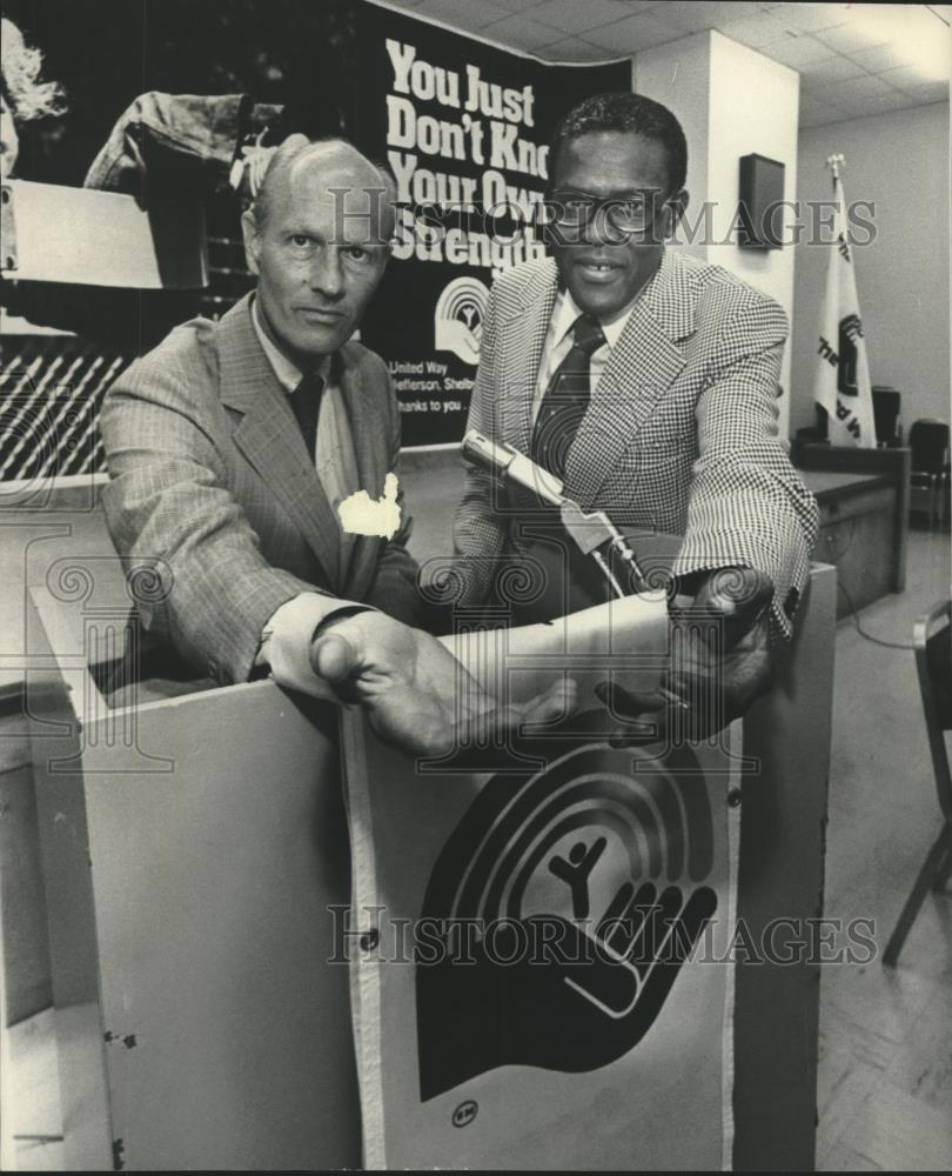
**Question:** What's the range from the camera to the surface at <225, 69>?
[1] 2.71 metres
[2] 1.56 metres
[3] 4.73 metres
[4] 0.89 metres
**Answer:** [2]

**Question:** Is the man in houndstooth jacket near <648, 394> further back in the scene than the surface at <109, 756>?
[1] Yes
[2] No
**Answer:** [1]

**Question:** Where along the depth axis is the older man with gray hair near <285, 465>, counting from the camera?
[1] 0.59 metres
[2] 2.74 metres
[3] 1.64 metres
[4] 0.98 metres
**Answer:** [3]

